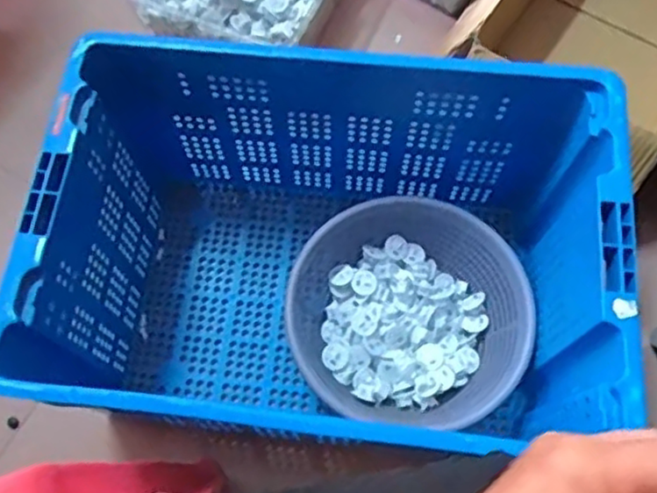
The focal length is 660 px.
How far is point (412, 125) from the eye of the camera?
805 mm

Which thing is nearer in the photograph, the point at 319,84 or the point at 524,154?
the point at 319,84

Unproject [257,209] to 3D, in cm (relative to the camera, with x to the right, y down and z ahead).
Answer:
(-10.6, -5.5, 98.4)

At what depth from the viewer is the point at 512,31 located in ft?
3.546

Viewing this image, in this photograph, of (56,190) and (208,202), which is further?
(208,202)

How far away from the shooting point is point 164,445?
2.800 feet

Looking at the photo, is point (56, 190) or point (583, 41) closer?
point (56, 190)

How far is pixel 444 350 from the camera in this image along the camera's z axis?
861mm

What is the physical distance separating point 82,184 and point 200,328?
29.4 centimetres

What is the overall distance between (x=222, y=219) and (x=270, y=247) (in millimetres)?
83

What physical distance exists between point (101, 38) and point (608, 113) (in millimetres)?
538

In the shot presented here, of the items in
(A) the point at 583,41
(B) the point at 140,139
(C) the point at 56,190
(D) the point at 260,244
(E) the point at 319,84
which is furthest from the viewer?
(A) the point at 583,41

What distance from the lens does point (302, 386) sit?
35.13 inches

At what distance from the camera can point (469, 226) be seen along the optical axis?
851 millimetres

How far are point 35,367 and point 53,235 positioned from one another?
138mm

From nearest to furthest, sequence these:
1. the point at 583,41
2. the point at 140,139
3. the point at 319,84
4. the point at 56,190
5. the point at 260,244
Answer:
the point at 56,190
the point at 319,84
the point at 140,139
the point at 260,244
the point at 583,41

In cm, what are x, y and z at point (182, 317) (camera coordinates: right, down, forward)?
(-20.5, 10.0, 93.0)

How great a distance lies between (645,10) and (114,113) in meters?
0.853

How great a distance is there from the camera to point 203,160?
935 mm

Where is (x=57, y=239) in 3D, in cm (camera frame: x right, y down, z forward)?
(-27.1, -0.7, 65.7)

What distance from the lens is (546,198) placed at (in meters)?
0.831

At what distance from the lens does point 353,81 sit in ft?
2.412

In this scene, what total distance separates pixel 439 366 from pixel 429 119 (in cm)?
30.9
